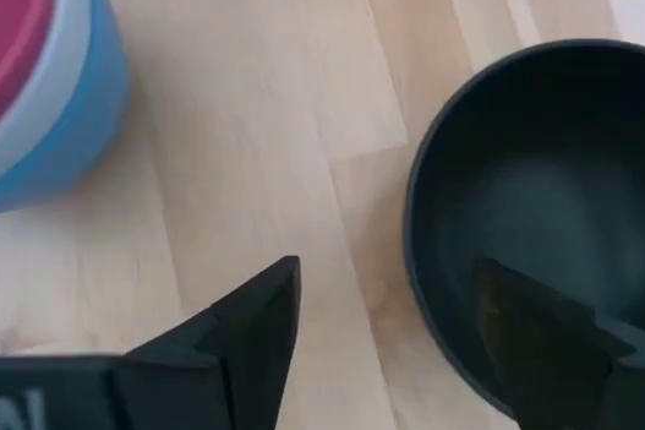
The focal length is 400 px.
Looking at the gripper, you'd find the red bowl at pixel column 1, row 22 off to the left in this shot.
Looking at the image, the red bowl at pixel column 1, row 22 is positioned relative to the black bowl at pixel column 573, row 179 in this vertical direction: up.
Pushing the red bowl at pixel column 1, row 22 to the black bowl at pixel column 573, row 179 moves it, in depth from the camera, farther
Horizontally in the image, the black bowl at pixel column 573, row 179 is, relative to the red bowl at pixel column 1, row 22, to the right.
